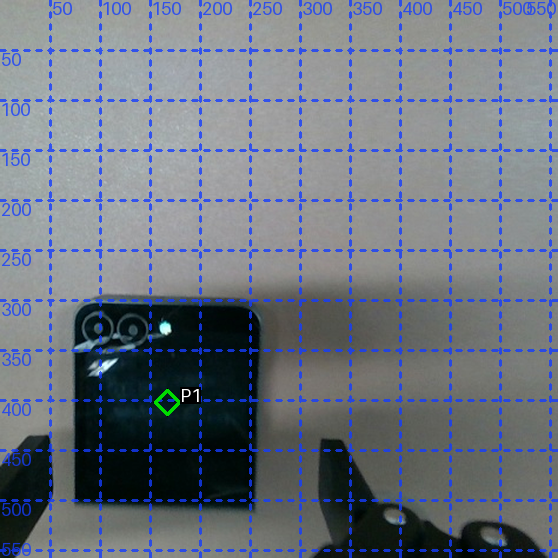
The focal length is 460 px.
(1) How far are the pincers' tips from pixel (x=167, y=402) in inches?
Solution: 0.9
